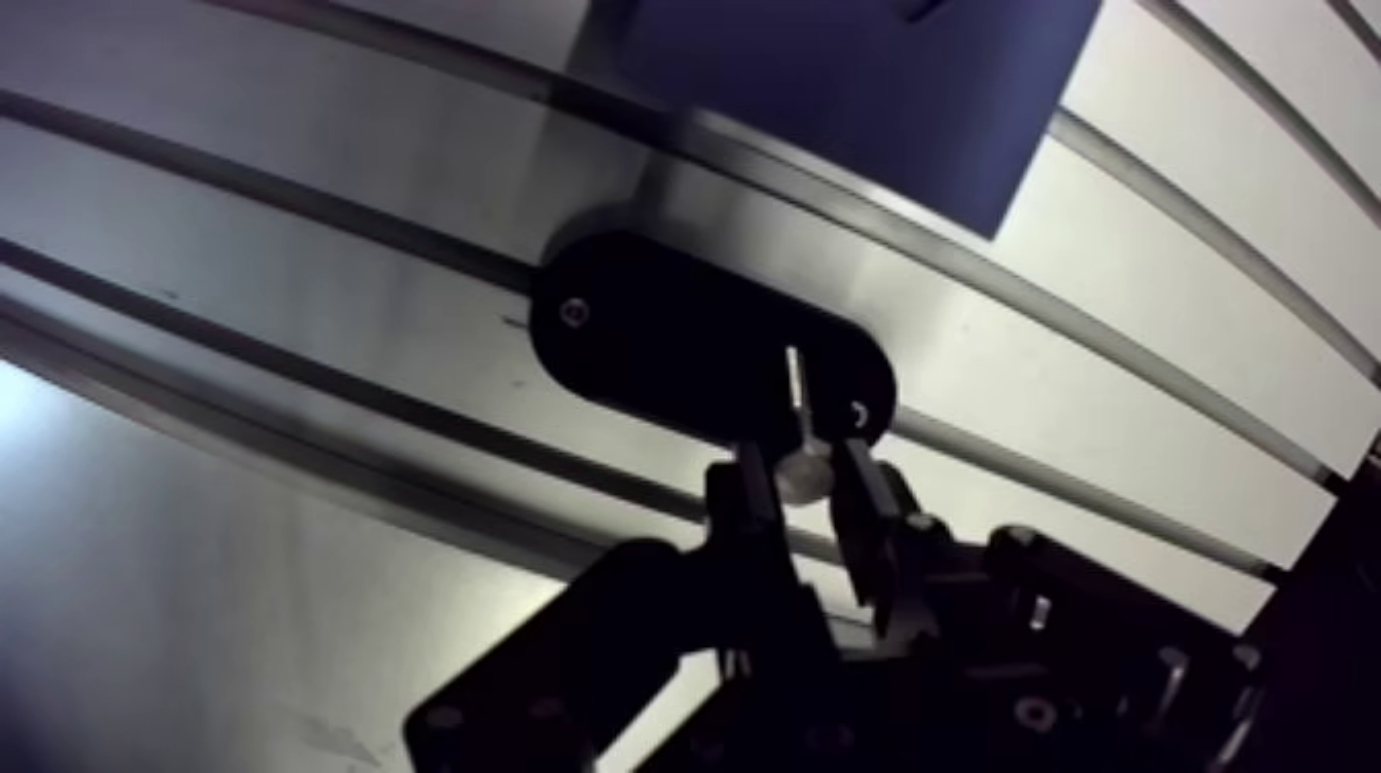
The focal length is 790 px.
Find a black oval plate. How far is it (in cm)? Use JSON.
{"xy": [658, 340], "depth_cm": 20.5}
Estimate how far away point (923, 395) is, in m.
0.22
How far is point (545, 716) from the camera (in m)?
0.09
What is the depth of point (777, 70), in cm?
12.0
